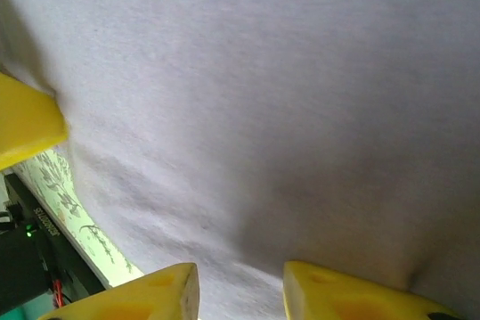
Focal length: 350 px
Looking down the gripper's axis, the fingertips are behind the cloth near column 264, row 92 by 0.017 m.
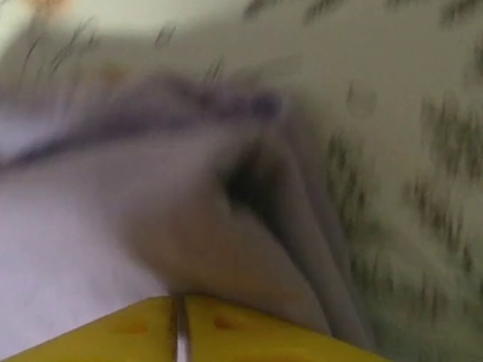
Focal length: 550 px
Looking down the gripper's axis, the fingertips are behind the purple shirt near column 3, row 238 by 0.036 m.
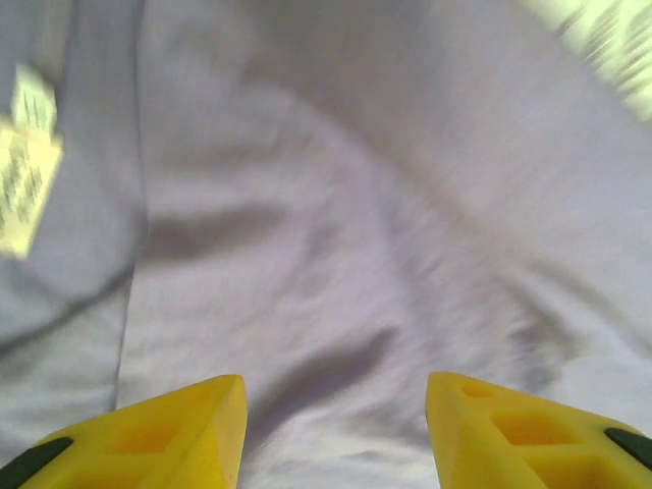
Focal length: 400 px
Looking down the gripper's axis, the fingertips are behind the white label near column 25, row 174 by 0.052 m.
